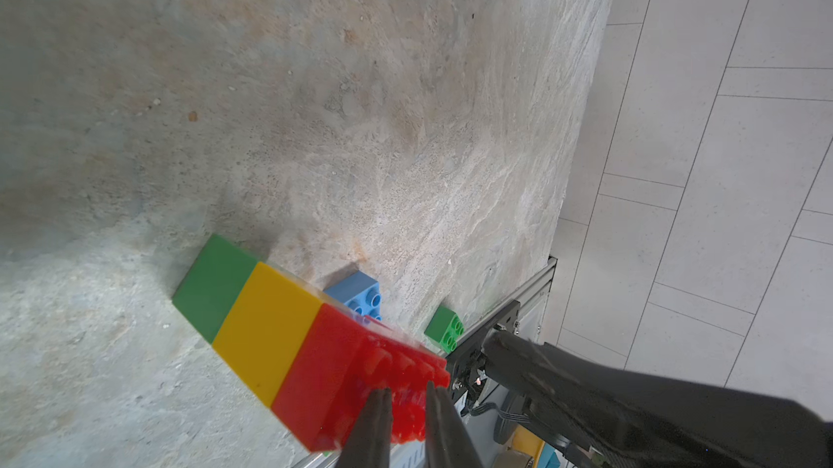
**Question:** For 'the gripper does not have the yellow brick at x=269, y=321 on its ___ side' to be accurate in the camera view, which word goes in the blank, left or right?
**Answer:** Right

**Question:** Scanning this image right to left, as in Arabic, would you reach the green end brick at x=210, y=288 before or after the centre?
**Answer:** After

